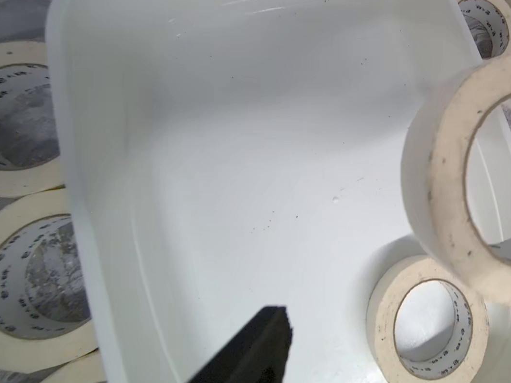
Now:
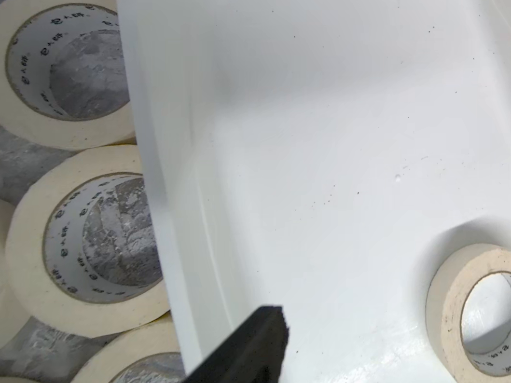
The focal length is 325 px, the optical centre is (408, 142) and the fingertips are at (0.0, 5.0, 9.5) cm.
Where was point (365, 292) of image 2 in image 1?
[305, 310]
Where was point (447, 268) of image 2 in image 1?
[384, 281]
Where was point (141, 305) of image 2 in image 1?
[77, 338]
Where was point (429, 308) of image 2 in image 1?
[368, 321]
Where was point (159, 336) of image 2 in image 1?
[95, 367]
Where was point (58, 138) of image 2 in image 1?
out of view
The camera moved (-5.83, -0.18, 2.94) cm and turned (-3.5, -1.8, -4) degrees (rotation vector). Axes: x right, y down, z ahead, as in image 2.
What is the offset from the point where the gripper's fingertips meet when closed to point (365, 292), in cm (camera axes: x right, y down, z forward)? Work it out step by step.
Match in image 1: (305, 310)
Lens distortion: small
With the camera's turn undone = (305, 310) rotated by (3.5, 1.8, 4) degrees = (309, 277)
Shift in x = 309 - 365 = -56 px
Pixels from centre = 309 - 408 = -99 px
Depth = (focal length · move right - pixels from centre · move ahead) / shift = (325 · (-5.83) - (-99) · 2.94) / (-56) = (-1894.75 - (-291.06)) / (-56) = -1603.69 / (-56) = 28.6 cm
Right of the camera ≈ -3.8 cm
Down from the camera ≈ 12.3 cm
From the fingertips = (right, down, depth) - fingertips = (-3.8, 12.3, 28.6) - (0.0, 5.0, 9.5) = (-3.8, 7.3, 19.1) cm
Is that point where the fingertips would close? no
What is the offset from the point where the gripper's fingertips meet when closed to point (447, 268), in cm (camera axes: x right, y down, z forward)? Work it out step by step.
Match in image 1: (384, 281)
Lens distortion: small
With the camera's turn undone = (384, 281) rotated by (3.5, 1.8, 4) degrees = (386, 256)
Shift in x = 386 - 447 = -61 px
Pixels from centre = 386 - 408 = -22 px
Depth = (focal length · move right - pixels from centre · move ahead) / shift = (325 · (-5.83) - (-22) · 2.94) / (-61) = (-1894.75 - (-64.68)) / (-61) = -1830.07 / (-61) = 30.0 cm
Right of the camera ≈ 3.6 cm
Down from the camera ≈ 10.9 cm
From the fingertips = (right, down, depth) - fingertips = (3.6, 10.9, 30.0) - (0.0, 5.0, 9.5) = (3.6, 5.9, 20.5) cm
Is that point where the fingertips would close? no
